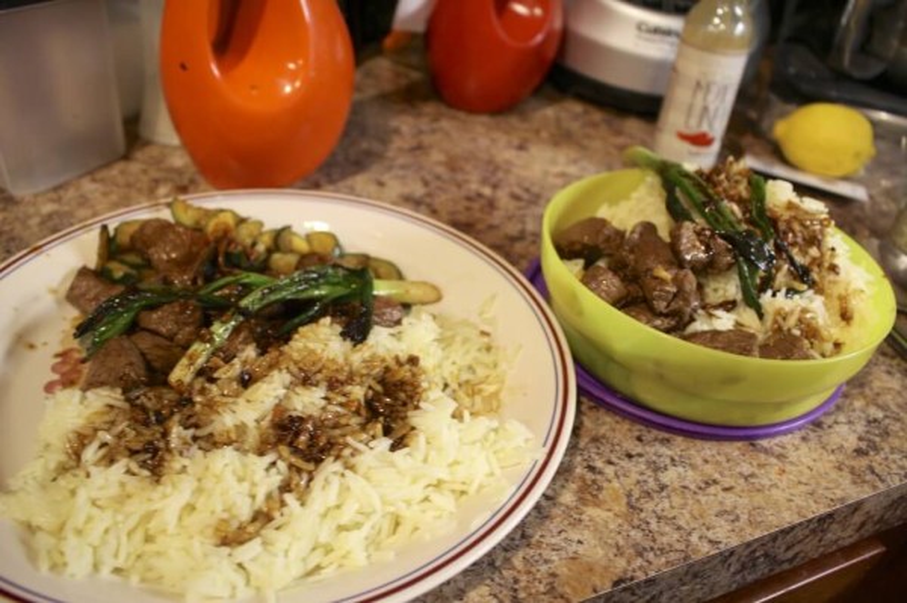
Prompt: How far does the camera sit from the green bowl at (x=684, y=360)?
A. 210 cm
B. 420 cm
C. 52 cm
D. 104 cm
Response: C.

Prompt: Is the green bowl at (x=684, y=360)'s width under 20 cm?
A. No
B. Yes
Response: B.

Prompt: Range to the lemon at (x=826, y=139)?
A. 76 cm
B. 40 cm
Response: A.

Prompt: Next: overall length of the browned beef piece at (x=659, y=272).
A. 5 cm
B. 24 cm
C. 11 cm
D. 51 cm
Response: A.

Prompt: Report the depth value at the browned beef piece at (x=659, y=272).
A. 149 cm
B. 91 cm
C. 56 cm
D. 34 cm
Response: C.

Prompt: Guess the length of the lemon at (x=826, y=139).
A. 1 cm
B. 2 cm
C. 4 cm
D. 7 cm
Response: D.

